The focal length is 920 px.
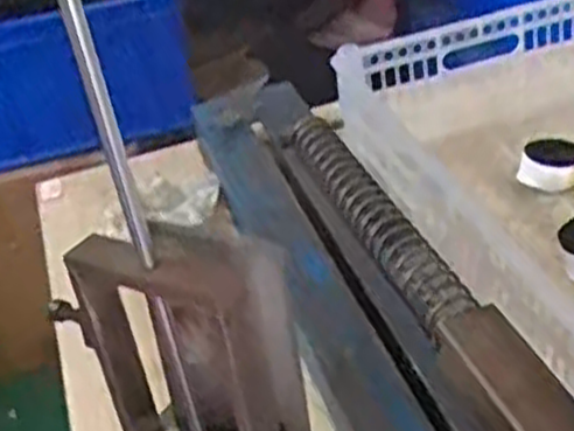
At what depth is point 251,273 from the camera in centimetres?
30.3

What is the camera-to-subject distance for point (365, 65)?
0.734 meters

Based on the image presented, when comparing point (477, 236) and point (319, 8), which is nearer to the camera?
point (477, 236)

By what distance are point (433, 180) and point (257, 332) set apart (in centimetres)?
33.3

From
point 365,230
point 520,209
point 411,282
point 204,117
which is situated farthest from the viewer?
point 204,117

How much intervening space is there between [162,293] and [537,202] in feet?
1.614

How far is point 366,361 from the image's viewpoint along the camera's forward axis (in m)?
0.556

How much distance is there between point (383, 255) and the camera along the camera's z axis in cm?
46.9

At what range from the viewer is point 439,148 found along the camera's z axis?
2.559ft

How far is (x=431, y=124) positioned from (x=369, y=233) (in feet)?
1.076

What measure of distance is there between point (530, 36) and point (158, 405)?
1.805ft

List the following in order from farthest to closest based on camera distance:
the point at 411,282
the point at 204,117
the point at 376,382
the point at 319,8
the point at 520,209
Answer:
the point at 319,8 → the point at 204,117 → the point at 520,209 → the point at 376,382 → the point at 411,282

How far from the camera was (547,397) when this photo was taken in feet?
1.161

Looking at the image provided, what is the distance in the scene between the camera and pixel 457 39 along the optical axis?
0.755m

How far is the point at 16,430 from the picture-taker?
1.612 meters

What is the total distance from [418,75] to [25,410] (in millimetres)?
1101

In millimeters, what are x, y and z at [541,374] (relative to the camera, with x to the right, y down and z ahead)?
(101, 63, 362)

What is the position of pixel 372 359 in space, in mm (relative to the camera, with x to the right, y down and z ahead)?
(52, 86, 554)

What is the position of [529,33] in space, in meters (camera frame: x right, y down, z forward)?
(0.205, -0.154, 0.776)

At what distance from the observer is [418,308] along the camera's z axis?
431 millimetres

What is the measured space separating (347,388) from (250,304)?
0.895 feet

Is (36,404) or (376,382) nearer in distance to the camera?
(376,382)

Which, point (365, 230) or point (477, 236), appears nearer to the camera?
point (365, 230)
